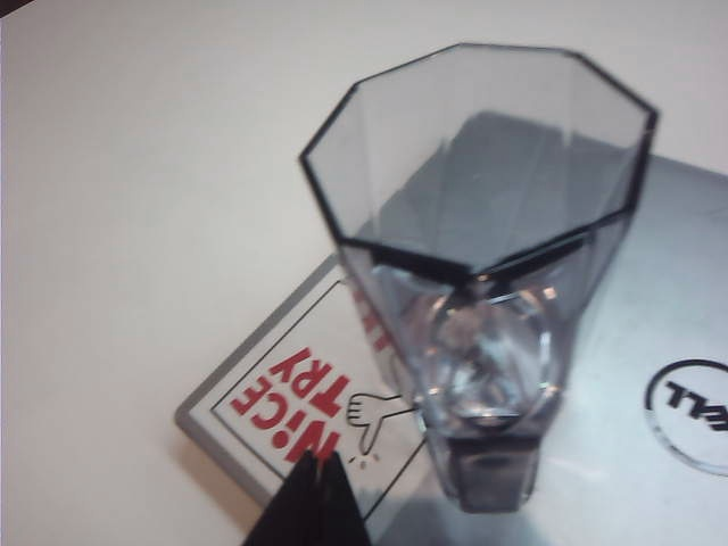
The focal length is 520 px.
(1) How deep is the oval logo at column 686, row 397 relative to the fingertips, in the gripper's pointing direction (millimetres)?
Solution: 69
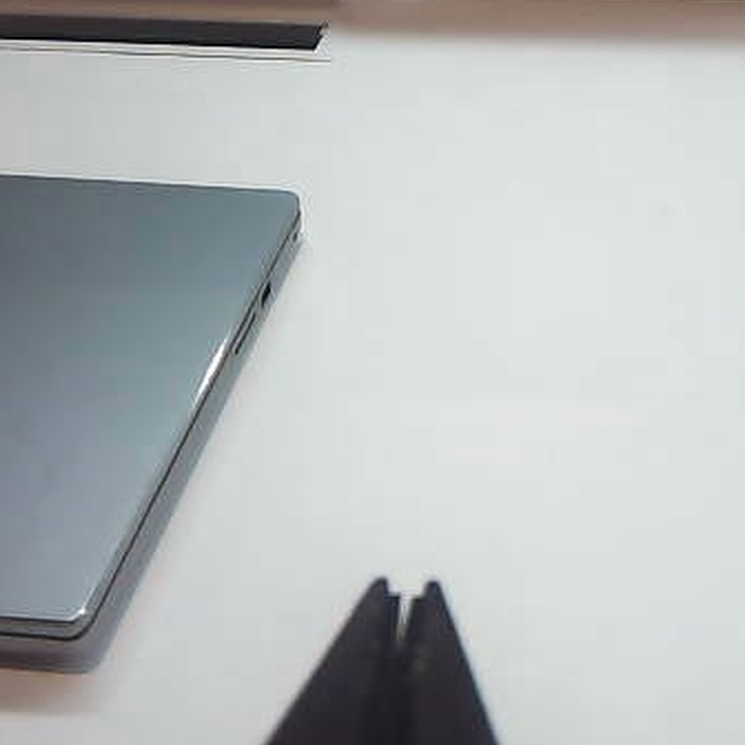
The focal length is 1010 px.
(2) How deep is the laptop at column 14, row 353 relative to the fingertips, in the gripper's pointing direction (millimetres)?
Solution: 203
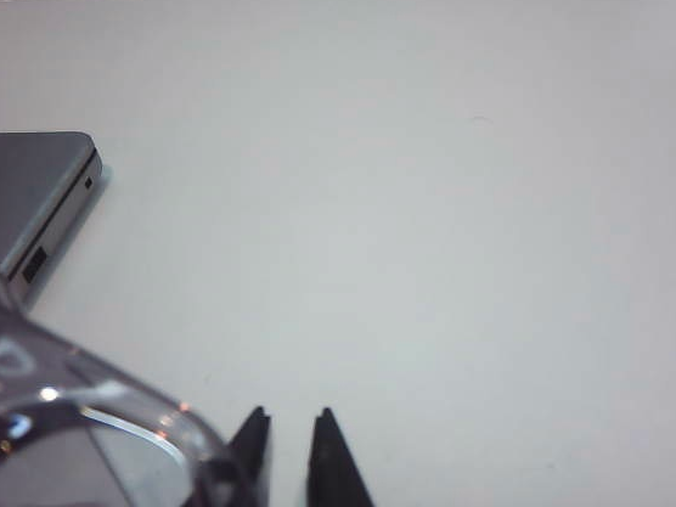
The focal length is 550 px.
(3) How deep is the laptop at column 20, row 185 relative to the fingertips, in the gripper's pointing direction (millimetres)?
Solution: 122
